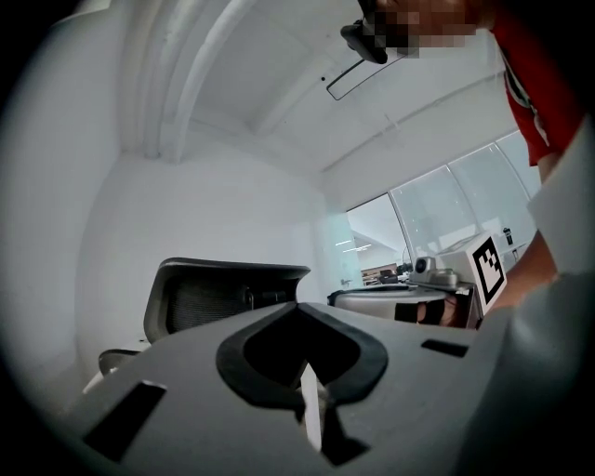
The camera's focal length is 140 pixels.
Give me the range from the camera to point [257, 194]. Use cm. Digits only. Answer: 159.4
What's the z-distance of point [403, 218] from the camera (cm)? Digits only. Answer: 203.4
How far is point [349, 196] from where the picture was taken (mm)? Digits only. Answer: 2636
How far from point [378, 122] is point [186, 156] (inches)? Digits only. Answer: 119.6
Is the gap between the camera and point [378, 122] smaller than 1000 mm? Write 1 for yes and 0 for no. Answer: 0
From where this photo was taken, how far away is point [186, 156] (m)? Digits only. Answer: 1.111
